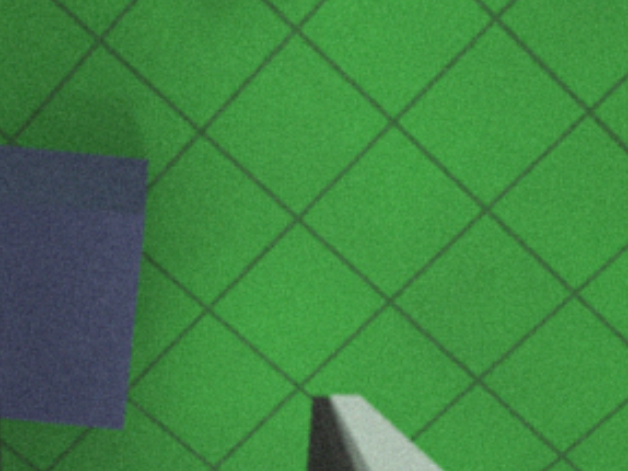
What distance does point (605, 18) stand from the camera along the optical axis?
278mm

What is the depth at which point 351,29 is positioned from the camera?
0.27 meters

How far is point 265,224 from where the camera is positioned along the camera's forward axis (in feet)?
0.93

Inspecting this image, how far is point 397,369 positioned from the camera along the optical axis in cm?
30.1

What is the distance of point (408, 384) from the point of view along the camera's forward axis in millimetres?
303

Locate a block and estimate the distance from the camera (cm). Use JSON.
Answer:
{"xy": [22, 281], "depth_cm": 22.2}

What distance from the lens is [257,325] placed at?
0.954 ft
